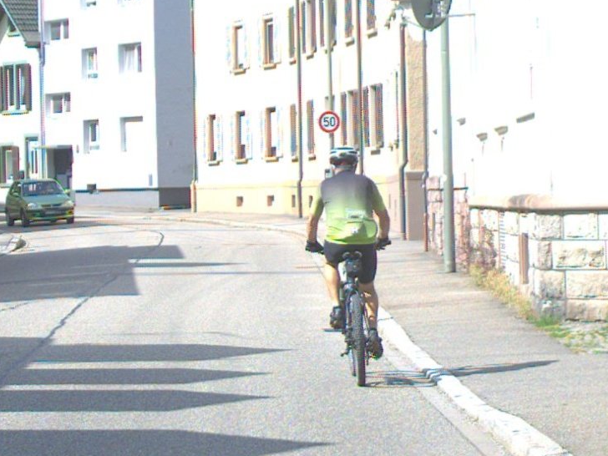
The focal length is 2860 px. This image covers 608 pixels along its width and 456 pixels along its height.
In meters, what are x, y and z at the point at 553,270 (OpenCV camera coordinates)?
(2.53, 0.42, 29.08)

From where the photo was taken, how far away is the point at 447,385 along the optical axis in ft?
69.9

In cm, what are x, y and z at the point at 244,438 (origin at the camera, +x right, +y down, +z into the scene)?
(-36, 124, 1706)

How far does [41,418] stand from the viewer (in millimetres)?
18445

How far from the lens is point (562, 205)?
88.6 ft

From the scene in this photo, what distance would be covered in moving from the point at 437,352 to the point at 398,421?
20.8 ft

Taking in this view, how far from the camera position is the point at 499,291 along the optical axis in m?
33.0

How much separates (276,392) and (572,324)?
6.89 metres

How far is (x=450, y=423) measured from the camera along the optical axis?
18.0 m

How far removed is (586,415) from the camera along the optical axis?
683 inches

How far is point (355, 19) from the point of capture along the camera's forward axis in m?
78.5

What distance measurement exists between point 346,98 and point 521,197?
4721 cm

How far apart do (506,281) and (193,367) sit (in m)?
11.4

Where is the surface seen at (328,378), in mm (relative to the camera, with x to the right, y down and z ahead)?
(191, 1150, 21970)

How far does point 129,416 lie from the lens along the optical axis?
18592 millimetres

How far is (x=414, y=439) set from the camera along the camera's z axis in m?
16.9

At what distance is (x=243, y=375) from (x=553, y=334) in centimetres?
485
